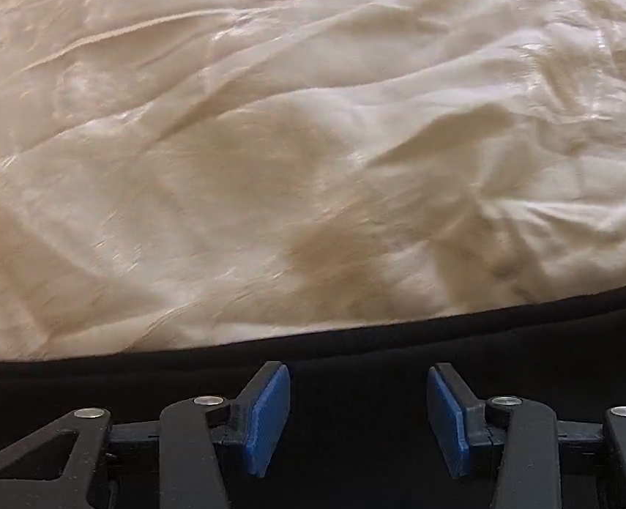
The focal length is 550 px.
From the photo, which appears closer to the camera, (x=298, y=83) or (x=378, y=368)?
(x=378, y=368)

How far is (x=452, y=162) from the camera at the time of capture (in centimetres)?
22.3

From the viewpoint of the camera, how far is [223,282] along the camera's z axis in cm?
21.2

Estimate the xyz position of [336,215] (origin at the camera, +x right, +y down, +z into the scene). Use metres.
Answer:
(0.009, -0.016, 0.219)

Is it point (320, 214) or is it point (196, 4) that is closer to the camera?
point (320, 214)

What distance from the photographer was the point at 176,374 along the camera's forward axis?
0.182 metres

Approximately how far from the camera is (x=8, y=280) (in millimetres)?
218

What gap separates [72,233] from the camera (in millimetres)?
224

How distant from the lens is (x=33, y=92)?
0.259m

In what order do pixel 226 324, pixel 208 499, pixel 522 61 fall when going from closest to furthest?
pixel 208 499 < pixel 226 324 < pixel 522 61

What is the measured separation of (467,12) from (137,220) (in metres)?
0.197

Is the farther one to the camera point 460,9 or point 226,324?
point 460,9

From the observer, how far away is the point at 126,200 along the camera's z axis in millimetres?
229

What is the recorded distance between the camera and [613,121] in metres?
0.227

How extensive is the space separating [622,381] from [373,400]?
95 millimetres

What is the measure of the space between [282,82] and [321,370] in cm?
14.0

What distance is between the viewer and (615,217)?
8.13 inches

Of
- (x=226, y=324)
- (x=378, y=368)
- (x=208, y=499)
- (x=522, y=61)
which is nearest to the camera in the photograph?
(x=208, y=499)

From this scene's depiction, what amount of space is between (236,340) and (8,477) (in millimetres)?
131

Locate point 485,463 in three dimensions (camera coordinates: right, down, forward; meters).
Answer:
(0.032, 0.040, 0.093)

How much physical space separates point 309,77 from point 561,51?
0.132 metres

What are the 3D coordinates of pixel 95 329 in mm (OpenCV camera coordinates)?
(-90, 31, 208)

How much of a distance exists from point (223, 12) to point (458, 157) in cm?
14.9
